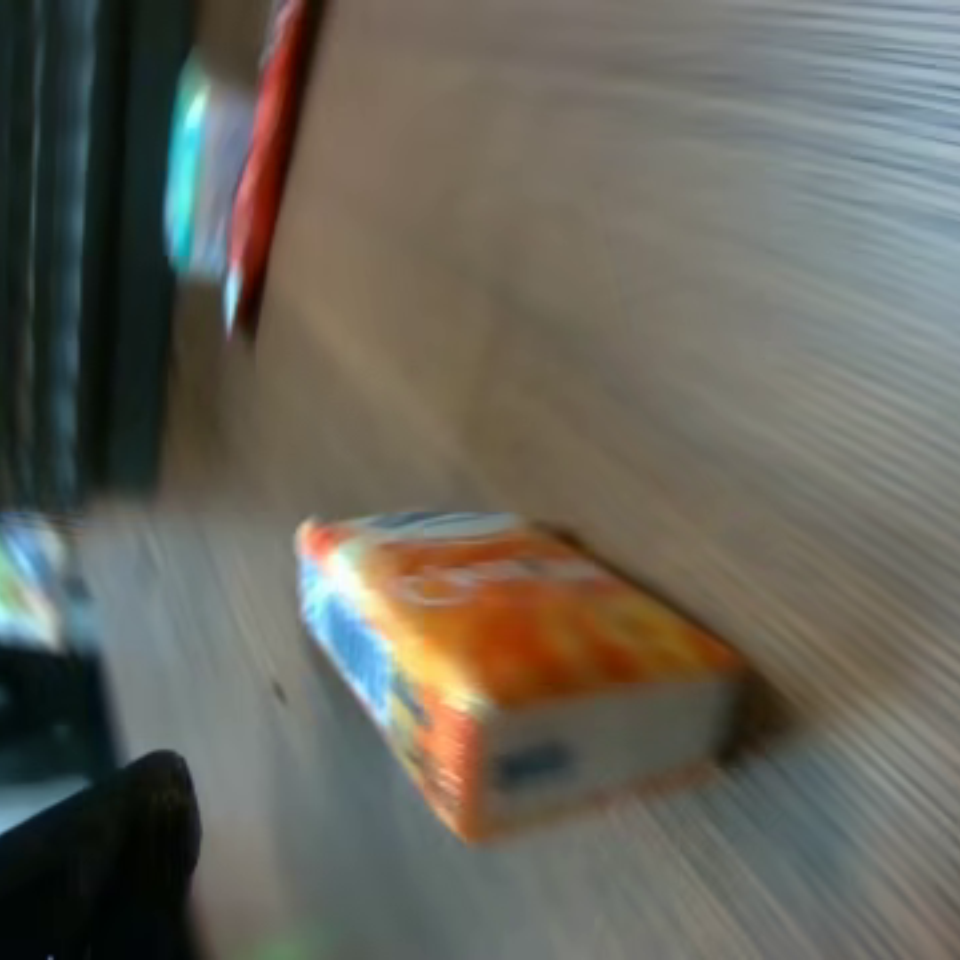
**How far to go forward till I'm level with the box seen at [545, 689]? Answer in inches. Number only.**
1.0

**What's the horizontal offset of the box seen at [545, 689] from the tool tip in this view? Answer in inches. Number only. Use signs: + is right.**
-0.2

